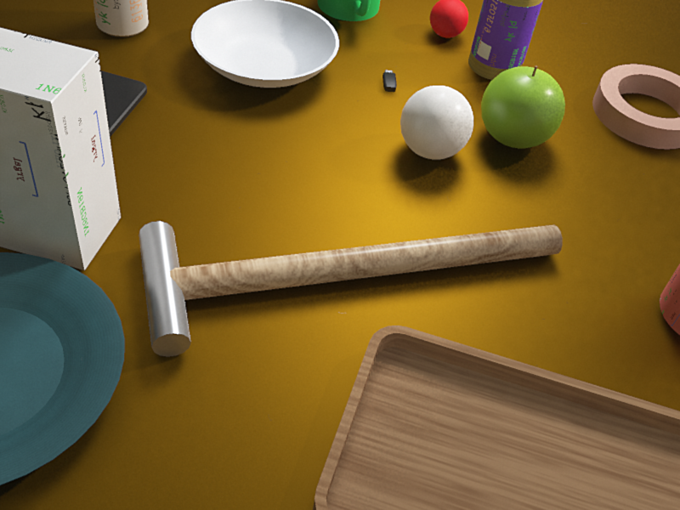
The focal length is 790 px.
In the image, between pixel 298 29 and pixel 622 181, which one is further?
pixel 298 29

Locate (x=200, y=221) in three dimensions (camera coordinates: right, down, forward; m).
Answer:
(-0.116, -0.028, 0.658)

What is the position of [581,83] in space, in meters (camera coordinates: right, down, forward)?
(0.262, -0.185, 0.858)

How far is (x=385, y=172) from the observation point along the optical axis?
2.380ft

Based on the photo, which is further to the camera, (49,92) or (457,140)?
(457,140)

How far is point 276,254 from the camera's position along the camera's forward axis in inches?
25.28

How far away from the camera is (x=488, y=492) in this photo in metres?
0.515

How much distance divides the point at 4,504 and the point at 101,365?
104mm

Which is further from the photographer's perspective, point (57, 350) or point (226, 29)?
point (226, 29)

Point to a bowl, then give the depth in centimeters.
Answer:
(264, 42), 84.3 centimeters

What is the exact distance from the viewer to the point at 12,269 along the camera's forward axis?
1.922 ft

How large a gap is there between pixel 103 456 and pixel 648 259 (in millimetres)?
469

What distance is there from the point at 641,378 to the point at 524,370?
0.100 meters

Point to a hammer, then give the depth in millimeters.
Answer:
[308,269], 605 millimeters

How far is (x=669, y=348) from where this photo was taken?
2.026 ft

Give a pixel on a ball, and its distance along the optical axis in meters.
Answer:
(449, 18), 0.862 meters

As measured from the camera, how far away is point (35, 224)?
1.921 feet

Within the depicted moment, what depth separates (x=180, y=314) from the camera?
0.562 metres

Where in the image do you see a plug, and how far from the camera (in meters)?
(389,81), 0.812 meters

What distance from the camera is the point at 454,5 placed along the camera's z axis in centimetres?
86.2

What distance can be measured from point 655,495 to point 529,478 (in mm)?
84
